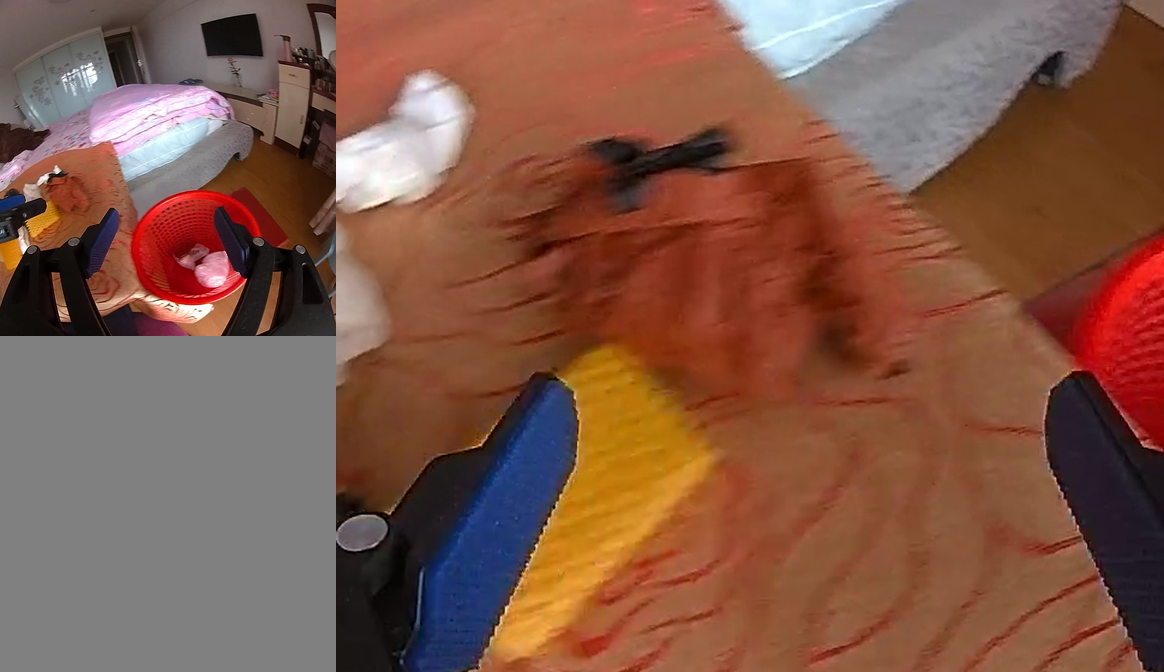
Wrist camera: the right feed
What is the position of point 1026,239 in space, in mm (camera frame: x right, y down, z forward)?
(395, -131, 1008)

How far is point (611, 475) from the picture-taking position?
180mm

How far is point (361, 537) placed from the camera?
7.7cm

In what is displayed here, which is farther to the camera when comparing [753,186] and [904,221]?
[904,221]

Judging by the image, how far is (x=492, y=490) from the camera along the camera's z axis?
0.294 ft

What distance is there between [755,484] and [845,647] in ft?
0.167

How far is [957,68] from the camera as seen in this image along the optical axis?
2.916 ft

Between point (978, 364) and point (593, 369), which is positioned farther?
point (978, 364)

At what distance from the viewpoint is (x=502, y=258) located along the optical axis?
24.0cm

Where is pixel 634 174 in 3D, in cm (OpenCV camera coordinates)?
(-2.9, -3.9, 17.8)

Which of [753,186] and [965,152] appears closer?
[753,186]

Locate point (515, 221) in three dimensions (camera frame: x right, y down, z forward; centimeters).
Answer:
(-8.3, -3.8, 24.9)

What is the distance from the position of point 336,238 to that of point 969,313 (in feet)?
0.657

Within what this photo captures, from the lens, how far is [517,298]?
0.760ft

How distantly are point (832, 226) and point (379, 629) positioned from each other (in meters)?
0.148

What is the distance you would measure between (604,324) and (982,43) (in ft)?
2.812

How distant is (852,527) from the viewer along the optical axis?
19.2cm

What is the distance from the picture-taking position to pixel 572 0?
332 mm

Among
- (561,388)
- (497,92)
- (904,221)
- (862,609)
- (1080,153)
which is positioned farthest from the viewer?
(1080,153)

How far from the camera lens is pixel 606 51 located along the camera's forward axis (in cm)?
30.6

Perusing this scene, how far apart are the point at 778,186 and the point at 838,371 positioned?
6.0cm

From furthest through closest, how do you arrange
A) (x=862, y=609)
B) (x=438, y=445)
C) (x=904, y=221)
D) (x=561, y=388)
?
(x=904, y=221), (x=438, y=445), (x=862, y=609), (x=561, y=388)

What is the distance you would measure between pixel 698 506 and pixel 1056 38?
1.065 m
